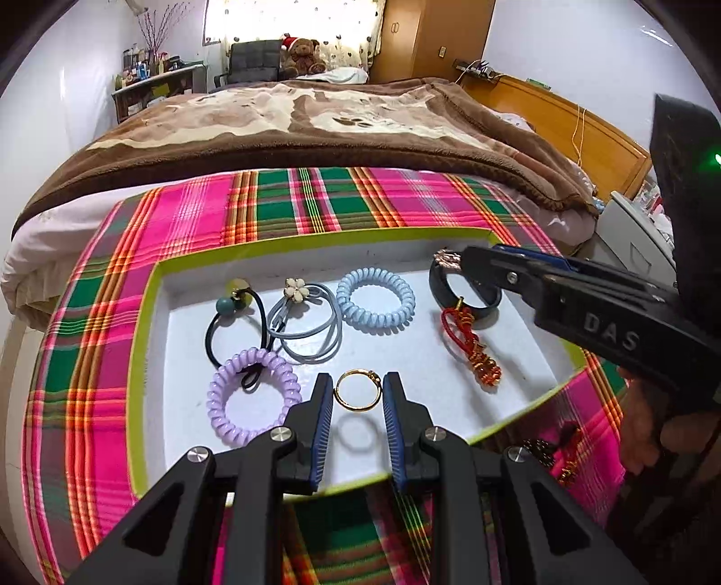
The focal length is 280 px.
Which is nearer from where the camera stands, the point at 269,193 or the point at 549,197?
the point at 269,193

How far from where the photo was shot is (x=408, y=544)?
0.104 meters

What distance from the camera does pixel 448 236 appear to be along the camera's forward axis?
0.728ft

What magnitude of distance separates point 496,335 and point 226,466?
7.74 inches

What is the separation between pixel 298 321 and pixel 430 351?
0.291 feet

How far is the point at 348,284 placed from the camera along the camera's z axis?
0.635 ft

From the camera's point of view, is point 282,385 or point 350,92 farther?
point 350,92

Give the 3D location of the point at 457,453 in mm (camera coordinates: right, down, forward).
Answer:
(29, 41, 68)

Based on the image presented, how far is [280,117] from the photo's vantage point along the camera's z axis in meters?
0.666

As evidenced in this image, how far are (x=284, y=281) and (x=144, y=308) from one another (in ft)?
0.329

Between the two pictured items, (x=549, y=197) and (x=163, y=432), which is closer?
(x=163, y=432)

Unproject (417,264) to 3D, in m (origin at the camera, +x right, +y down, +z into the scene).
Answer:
(0.050, -0.038, 0.224)

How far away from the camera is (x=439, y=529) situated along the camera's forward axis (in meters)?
0.047

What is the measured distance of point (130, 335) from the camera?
15.0cm

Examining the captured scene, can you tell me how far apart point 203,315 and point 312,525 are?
14.8 centimetres

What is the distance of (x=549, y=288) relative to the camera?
78mm

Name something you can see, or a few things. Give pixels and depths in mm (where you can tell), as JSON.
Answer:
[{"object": "brown blanket", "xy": [293, 131]}, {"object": "green-rimmed tray", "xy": [140, 360], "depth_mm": 117}, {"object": "white bedside cabinet", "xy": [631, 243]}, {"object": "blue spiral tie", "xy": [375, 300]}, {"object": "purple spiral tie", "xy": [253, 396]}, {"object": "thin gold ring", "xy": [358, 408]}]

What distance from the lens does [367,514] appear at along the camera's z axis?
11.3cm
